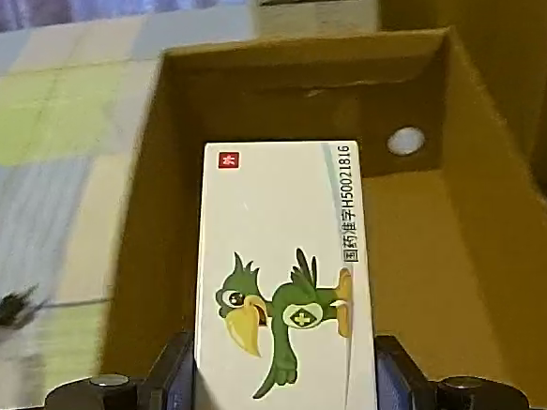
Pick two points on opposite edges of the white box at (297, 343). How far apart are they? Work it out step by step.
Physical span ~ 3.4 cm
Edge pixels: (195, 345), (371, 342)
Span in the image = sqrt((371 - 195)**2 + (345 - 342)**2) = 176 px
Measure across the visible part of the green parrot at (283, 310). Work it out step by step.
Physical span ~ 2.6 cm
Edge pixels: (229, 333), (350, 283)
Span in the image = sqrt((350 - 229)**2 + (333 - 283)**2) = 131 px
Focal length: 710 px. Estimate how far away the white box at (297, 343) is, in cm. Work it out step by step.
Distance = focal length * physical span / span in the image = 710 * 3.4 / 176 = 13.7 cm
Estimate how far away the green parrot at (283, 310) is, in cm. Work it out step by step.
Distance = focal length * physical span / span in the image = 710 * 2.6 / 131 = 14.1 cm
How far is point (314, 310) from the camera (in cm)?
13.7
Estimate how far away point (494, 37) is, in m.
0.906
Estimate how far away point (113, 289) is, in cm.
31.5
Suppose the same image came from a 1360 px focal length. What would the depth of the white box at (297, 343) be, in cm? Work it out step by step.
Distance = focal length * physical span / span in the image = 1360 * 3.4 / 176 = 26.3 cm
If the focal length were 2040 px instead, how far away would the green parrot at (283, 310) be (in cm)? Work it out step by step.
Distance = focal length * physical span / span in the image = 2040 * 2.6 / 131 = 40.5 cm
